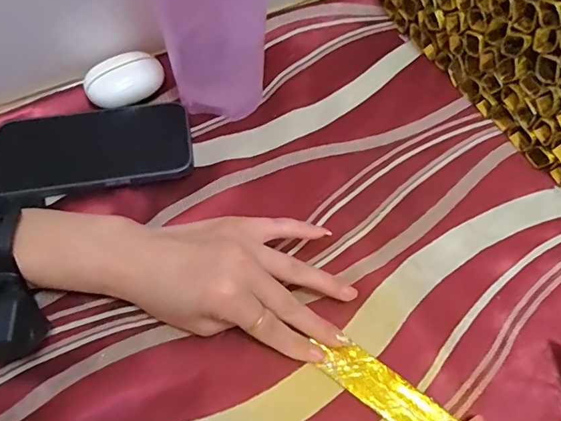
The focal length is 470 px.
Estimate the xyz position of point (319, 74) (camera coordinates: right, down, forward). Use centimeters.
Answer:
(3.5, -12.3, 42.8)

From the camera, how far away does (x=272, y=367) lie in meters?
0.30

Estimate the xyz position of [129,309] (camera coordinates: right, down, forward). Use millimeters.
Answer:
(-100, 66, 313)

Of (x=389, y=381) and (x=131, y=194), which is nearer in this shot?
(x=389, y=381)

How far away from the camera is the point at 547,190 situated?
14.60 inches

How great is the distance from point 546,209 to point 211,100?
28.2cm

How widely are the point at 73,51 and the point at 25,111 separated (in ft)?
0.21

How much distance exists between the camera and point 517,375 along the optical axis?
0.29m

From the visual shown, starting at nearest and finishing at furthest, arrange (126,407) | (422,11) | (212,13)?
(126,407), (212,13), (422,11)

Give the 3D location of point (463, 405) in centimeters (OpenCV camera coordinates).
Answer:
(11.4, 12.1, 28.6)

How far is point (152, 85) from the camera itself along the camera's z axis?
39.5cm

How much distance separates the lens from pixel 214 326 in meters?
0.29

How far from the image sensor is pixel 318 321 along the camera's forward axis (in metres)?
0.30

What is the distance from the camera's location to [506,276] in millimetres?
332

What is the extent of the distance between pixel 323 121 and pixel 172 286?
0.20 meters

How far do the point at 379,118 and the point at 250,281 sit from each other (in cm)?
20.8

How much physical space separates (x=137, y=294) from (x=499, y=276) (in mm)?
246

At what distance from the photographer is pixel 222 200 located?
354 millimetres

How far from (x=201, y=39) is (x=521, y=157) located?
0.28m

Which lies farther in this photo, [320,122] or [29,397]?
[320,122]

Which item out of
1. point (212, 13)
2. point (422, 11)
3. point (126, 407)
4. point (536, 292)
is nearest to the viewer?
point (126, 407)

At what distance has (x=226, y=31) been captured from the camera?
1.226 ft
